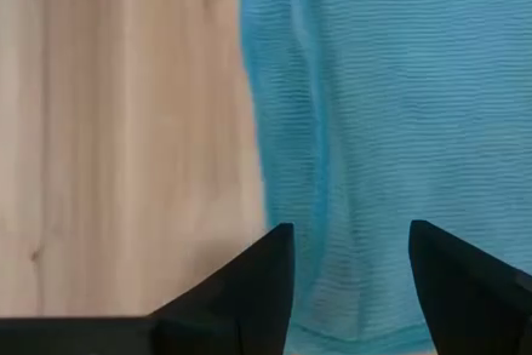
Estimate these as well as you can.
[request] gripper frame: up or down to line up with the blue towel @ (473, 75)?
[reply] Up.
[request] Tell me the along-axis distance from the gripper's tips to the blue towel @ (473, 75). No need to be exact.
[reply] 5 cm.
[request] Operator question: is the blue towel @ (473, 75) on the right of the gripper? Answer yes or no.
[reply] Yes.
